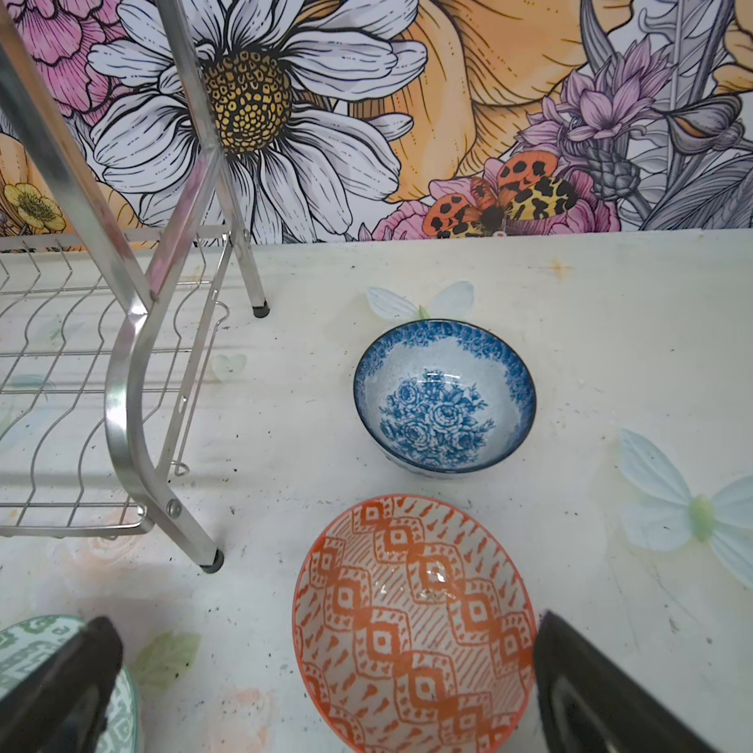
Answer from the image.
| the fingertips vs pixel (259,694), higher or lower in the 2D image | higher |
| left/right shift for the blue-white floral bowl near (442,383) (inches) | right by 3.8 |
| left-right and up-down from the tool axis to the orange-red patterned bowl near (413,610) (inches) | right by 2.2, then down by 5.1 |
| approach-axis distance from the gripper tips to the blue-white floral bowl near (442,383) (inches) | 9.4 |
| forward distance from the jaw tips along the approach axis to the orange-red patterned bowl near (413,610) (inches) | 4.3 |
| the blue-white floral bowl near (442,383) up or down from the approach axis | down |
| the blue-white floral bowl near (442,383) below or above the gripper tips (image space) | above |
